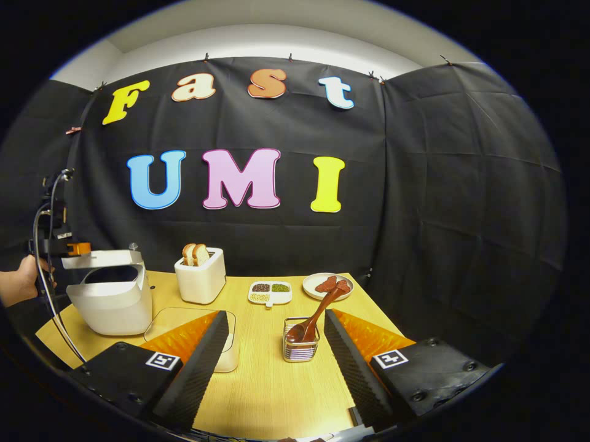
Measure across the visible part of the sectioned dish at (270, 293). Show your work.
Physical size ≈ 15.8 cm
Opposite edges: (247, 294), (292, 294)
Size in the image = 292 - 247 = 45 px
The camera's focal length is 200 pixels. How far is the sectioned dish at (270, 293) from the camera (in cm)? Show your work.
Depth = focal length * physical size / size in the image = 200 * 15.8 / 45 = 70.2 cm
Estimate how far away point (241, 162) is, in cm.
83.5
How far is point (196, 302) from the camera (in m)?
0.588
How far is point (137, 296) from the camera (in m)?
0.378
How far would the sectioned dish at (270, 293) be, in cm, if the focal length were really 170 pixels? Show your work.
Depth = focal length * physical size / size in the image = 170 * 15.8 / 45 = 59.7 cm
